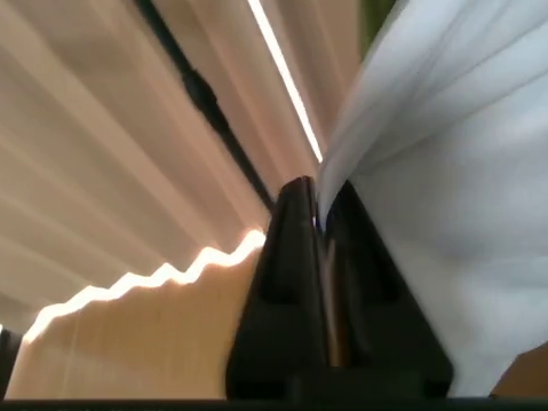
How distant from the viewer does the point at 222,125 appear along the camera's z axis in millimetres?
533

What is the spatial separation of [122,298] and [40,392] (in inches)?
15.72

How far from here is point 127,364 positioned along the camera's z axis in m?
1.19

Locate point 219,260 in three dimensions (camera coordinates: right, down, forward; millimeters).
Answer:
(-180, 179, 1235)

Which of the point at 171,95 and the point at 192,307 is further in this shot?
the point at 192,307

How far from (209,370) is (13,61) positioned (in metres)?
0.89

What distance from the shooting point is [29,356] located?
4.474 feet

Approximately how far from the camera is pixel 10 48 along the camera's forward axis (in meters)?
0.62

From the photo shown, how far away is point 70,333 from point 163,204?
737mm

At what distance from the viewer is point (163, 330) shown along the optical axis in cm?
120.9

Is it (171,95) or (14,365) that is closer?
(171,95)

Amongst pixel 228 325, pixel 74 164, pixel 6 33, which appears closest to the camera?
pixel 6 33

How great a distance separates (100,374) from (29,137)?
820mm

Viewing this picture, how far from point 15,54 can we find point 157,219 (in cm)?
49.7

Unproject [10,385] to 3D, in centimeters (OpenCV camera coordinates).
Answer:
(-92.0, 63.0, 132.6)

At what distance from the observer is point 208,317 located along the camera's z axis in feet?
3.83

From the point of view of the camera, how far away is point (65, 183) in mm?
869

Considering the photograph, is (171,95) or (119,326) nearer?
(171,95)

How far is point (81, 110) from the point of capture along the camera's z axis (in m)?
0.72

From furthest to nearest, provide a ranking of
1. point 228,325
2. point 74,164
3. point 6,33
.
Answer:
point 228,325
point 74,164
point 6,33

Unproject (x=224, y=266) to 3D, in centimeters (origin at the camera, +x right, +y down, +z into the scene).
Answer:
(-16.3, 20.0, 124.6)

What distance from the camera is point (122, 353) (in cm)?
122.2

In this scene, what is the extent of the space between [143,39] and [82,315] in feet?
3.62
